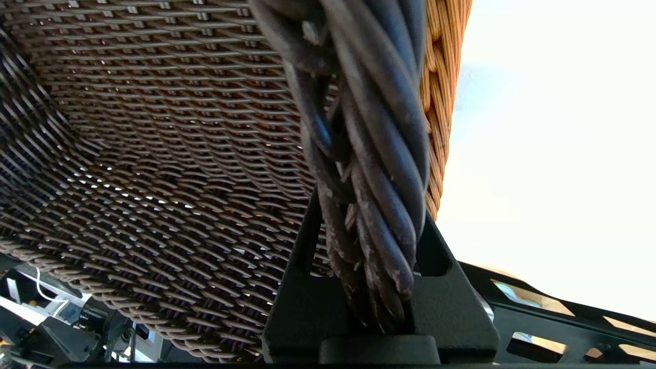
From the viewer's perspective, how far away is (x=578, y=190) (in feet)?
0.761

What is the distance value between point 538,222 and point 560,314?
12.9cm

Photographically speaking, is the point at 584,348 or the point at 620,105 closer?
the point at 620,105

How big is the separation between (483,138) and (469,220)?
81mm

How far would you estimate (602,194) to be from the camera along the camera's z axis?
0.228 m

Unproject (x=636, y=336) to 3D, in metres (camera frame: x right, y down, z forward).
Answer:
(0.280, 0.136, 0.300)

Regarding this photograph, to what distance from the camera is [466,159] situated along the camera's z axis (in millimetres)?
248

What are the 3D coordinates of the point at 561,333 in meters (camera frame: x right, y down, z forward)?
(0.236, 0.149, 0.332)

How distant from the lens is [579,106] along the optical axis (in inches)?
7.81

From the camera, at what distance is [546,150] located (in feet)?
0.727

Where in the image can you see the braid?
(369, 169)

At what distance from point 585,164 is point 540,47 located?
0.087 metres

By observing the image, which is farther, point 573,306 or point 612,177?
point 573,306

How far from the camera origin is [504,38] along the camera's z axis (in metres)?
0.190

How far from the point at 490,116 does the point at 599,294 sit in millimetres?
196

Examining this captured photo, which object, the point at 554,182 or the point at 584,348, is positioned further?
the point at 584,348

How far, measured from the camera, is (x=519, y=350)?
373 millimetres

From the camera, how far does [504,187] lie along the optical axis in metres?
0.251
